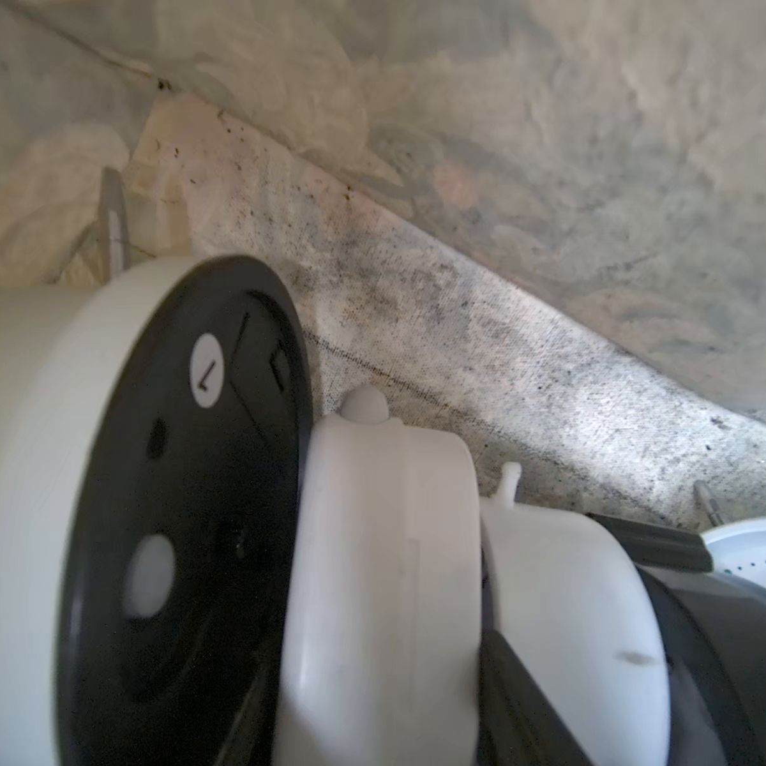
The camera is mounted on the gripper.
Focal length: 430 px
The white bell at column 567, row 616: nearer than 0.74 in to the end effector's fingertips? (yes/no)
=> no
